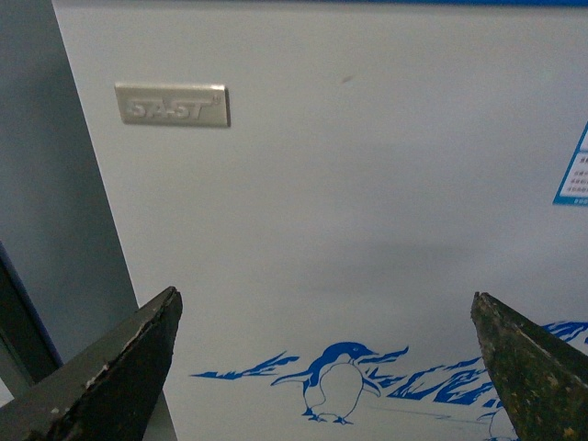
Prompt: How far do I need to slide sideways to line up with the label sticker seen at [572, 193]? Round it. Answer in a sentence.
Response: It's 0.17 m right.

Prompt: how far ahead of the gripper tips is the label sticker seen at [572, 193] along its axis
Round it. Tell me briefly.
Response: Roughly 0.14 m.

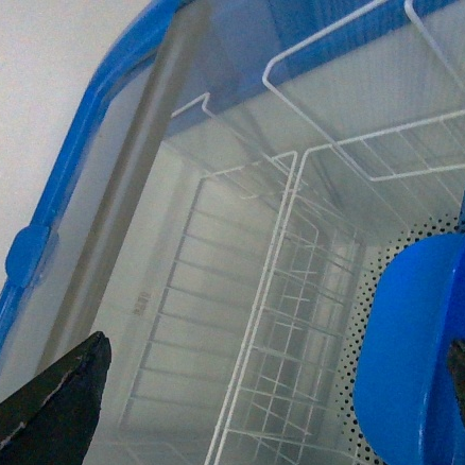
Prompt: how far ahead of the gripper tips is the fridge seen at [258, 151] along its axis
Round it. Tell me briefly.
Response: Roughly 0.42 m.

